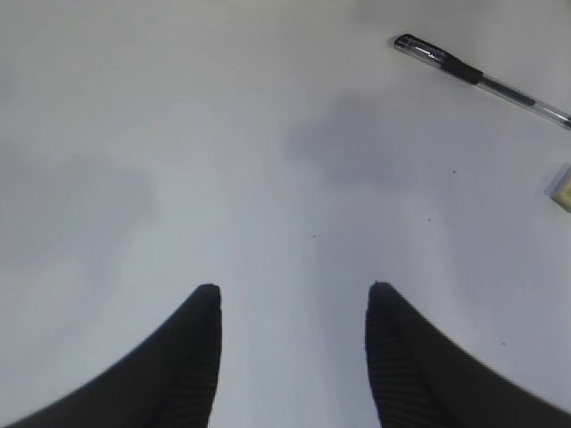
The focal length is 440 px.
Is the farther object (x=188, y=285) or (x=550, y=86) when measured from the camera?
(x=550, y=86)

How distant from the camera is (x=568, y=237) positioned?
0.322 meters

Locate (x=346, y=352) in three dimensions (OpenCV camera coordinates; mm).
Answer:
(42, 105, 302)

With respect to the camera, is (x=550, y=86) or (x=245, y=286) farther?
(x=550, y=86)

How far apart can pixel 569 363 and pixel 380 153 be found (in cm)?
20.0

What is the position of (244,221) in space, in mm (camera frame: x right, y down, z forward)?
(-29, 16, 307)

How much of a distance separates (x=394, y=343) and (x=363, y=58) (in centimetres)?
27.0

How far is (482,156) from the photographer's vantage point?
0.324 metres

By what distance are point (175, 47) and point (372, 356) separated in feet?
0.894

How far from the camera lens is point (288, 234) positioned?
1.011ft

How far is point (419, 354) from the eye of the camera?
0.273 ft

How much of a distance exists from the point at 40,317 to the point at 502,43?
38.2 centimetres

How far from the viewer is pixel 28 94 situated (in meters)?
0.306

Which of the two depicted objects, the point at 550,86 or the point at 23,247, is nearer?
the point at 23,247

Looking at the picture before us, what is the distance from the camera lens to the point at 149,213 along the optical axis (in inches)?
11.94

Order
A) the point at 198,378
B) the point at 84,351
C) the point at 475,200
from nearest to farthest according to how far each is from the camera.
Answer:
the point at 198,378 < the point at 84,351 < the point at 475,200

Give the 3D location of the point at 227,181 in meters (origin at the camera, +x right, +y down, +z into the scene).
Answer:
(-0.041, -0.013, 0.309)

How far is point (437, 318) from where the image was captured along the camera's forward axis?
30.9cm

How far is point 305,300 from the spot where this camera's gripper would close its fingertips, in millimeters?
188

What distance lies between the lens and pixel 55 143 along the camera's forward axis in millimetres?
304

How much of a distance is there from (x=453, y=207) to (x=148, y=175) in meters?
0.218

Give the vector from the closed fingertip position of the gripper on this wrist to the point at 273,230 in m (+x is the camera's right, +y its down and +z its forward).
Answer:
(-0.011, -0.010, 0.187)

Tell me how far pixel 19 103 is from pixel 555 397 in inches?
16.73

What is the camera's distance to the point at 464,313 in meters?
0.311

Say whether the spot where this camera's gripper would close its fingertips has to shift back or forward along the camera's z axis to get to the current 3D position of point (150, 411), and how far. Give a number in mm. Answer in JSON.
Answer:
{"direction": "back", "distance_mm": 56}

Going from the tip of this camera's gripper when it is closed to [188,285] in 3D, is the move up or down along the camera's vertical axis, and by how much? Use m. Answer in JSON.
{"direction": "down", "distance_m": 0.027}

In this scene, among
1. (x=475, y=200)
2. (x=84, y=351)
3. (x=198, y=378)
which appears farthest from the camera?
(x=475, y=200)
